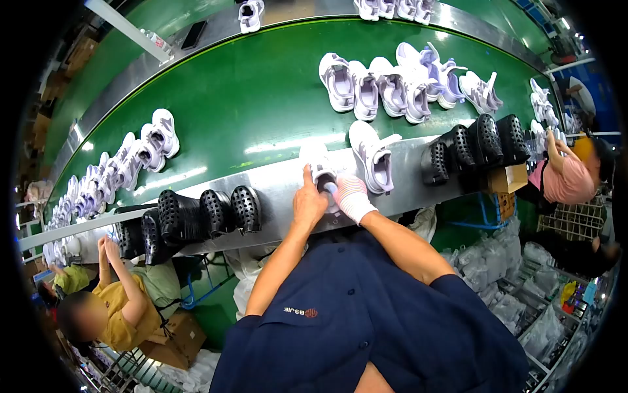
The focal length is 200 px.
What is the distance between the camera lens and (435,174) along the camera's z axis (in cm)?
51.1

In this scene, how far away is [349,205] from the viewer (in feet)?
1.541

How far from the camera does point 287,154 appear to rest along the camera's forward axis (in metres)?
0.618

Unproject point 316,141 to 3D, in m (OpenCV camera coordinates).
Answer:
(-0.016, -0.177, 0.602)

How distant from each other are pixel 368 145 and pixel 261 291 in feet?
1.476

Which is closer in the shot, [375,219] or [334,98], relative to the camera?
[375,219]

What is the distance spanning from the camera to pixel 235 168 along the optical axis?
604mm

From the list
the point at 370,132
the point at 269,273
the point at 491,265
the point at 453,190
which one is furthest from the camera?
the point at 491,265

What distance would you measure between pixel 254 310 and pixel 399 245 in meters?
0.306

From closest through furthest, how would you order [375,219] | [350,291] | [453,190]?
[350,291] → [375,219] → [453,190]

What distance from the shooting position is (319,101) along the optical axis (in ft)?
1.973

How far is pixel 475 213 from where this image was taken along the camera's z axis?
134.8 cm

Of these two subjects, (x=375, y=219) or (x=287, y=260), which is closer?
(x=287, y=260)

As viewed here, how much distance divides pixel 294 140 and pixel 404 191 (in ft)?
1.287

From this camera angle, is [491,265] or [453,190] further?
[491,265]

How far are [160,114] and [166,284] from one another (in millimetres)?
799

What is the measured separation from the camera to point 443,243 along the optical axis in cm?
149.3

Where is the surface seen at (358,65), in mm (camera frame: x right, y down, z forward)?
(122, -443, 555)

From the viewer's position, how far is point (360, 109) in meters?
0.578

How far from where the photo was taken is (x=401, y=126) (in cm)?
62.8

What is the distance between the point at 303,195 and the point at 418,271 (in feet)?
0.999

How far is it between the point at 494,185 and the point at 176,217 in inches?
43.15

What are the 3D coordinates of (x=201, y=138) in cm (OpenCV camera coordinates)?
(-43.1, -21.7, 60.3)
